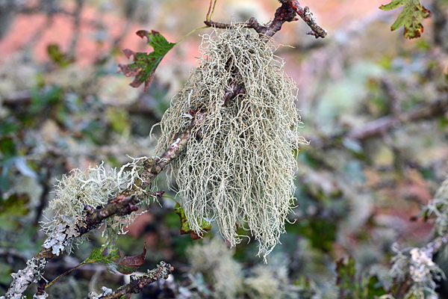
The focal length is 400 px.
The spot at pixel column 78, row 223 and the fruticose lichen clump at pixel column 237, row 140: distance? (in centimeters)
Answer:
8.0 cm
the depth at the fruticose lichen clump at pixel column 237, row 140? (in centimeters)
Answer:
18.6 cm
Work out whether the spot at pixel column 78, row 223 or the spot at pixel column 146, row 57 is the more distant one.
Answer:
The spot at pixel column 146, row 57
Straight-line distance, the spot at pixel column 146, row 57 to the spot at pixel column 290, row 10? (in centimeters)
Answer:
7.5 cm
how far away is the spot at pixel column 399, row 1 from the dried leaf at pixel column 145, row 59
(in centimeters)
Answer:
12.8 cm
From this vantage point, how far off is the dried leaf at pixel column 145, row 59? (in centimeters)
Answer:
20.5 cm
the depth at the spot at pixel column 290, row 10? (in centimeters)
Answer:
19.0 cm
